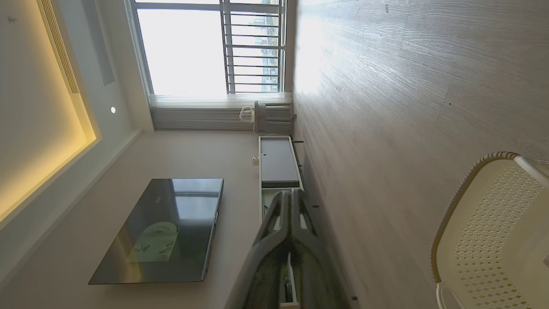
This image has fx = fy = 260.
Camera distance of the basket near 530,252? Answer in m. -> 0.43 m.
Checking: how far is the TV near 161,230 from my camera right now? Answer in m. -> 2.12 m.
Estimate how far from the lens the low cabinet near 278,162 is. Answer in m. -> 2.39 m.
how far away is the surface at 7,23 from the camera in this shot
Answer in m. -> 2.37 m.
